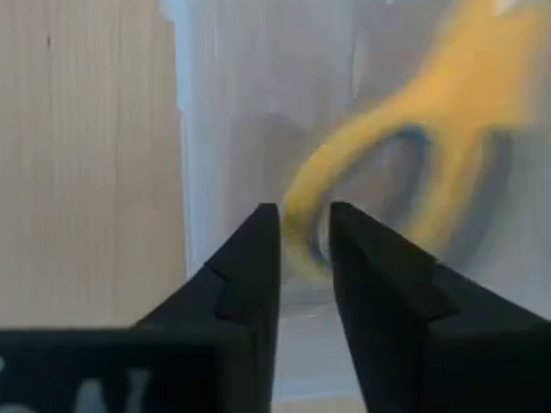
[request] Give me the side offset to the yellow-handled scissors, measured from the fingertips.
[reply] right 2.3 in
[request] How far up or down in the gripper frame must the TCP shift to be aligned with the yellow-handled scissors?
[reply] up 0.6 in
[request] Looking down the gripper's axis, how far ahead of the tips is the yellow-handled scissors?
[reply] approx. 2.4 in
